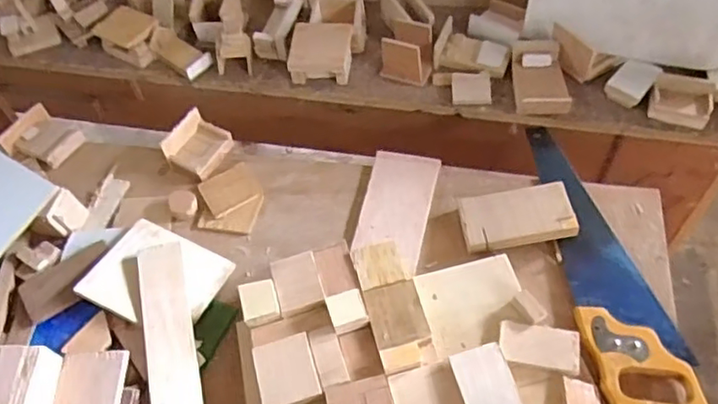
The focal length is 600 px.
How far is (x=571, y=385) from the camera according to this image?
60.3cm

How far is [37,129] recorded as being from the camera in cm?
85.5

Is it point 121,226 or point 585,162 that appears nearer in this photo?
point 121,226

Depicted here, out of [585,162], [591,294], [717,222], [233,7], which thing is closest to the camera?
[591,294]

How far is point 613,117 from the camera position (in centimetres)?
80.4

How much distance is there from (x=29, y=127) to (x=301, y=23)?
0.414m

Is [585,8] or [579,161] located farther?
[579,161]

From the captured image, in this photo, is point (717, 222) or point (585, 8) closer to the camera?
point (585, 8)

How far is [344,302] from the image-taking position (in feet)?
2.120

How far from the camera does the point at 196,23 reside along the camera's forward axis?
0.887 meters

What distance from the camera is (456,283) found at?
689 millimetres

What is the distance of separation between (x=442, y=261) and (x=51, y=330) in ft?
1.497

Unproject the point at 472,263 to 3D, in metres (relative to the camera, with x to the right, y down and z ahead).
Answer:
(0.132, 0.071, 0.702)

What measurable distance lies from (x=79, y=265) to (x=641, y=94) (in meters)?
0.740

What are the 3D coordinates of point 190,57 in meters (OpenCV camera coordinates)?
(-0.250, -0.215, 0.897)

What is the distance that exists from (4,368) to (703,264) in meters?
1.495

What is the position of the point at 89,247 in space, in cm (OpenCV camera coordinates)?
(-32.9, 5.5, 73.9)

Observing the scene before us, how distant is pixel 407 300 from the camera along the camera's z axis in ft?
2.126

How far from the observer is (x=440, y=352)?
2.098 feet

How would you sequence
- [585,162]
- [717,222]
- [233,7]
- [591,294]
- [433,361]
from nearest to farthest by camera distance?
[433,361] → [591,294] → [233,7] → [585,162] → [717,222]

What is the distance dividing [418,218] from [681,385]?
333 mm

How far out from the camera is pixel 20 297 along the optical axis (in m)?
0.700

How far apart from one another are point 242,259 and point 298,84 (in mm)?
276
